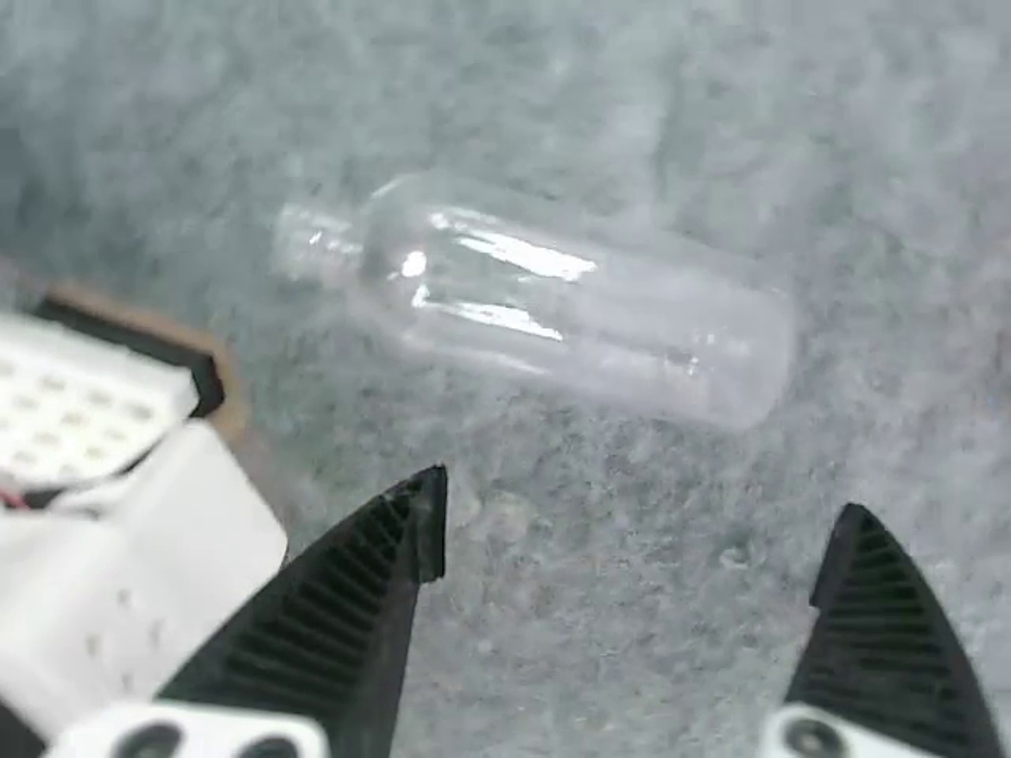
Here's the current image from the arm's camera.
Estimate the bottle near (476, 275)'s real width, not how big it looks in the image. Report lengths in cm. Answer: 4.7
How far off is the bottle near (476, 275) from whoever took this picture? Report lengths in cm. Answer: 18.5
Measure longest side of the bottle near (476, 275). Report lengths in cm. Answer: 14.2
